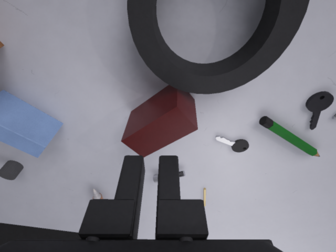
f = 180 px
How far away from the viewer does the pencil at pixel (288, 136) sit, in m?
0.192 metres
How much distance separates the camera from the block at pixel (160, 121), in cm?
14.3 centimetres
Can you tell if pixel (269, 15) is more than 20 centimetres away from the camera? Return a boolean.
false
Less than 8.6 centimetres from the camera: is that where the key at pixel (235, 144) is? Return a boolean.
false
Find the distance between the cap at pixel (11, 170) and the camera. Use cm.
25.2 centimetres
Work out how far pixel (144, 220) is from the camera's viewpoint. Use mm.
377 millimetres
